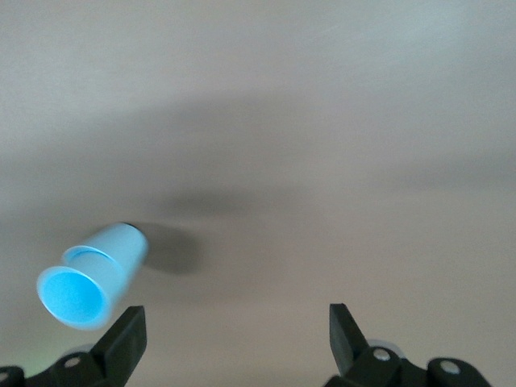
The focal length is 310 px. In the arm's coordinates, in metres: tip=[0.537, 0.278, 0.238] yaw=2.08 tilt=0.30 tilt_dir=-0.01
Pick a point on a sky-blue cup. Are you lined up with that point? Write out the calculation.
Sky-blue cup: at (81, 290)
Spot straight below the gripper: (278, 172)
Gap right in the picture: about -0.207 m
Gap up in the picture: about -0.108 m
Picture right, in the arm's axes = (cos(yaw), sin(yaw)) = (cos(2.08), sin(2.08)) = (-0.487, 0.873)
Picture up, in the arm's axes = (-sin(yaw), cos(yaw)) = (-0.873, -0.487)
Move = gap right * picture right + gap up * picture up = -0.207 * (-0.487, 0.873) + (-0.108) * (-0.873, -0.487) = (0.195, -0.128) m
New position = tip + move = (0.537, 0.278) + (0.195, -0.128) = (0.732, 0.150) m
Distance to move = sqrt(0.195^2 + (-0.128)^2) = 0.233 m
Lined up (within 0.02 m)? 0.233 >= 0.02, so no
